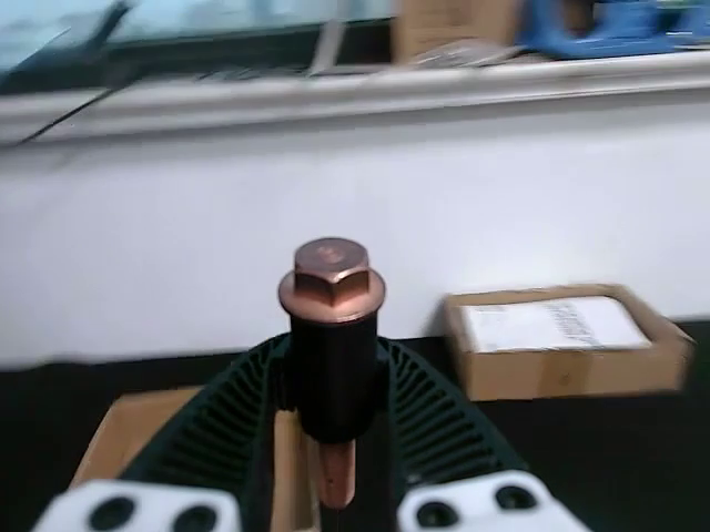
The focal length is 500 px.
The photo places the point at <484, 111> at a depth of 45.1 cm.
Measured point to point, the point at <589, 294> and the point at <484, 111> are 22.3 cm apart.
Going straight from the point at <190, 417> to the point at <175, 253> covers 42.2 cm.
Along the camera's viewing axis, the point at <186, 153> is 45.4 cm out.
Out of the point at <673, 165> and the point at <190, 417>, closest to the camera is the point at <190, 417>.
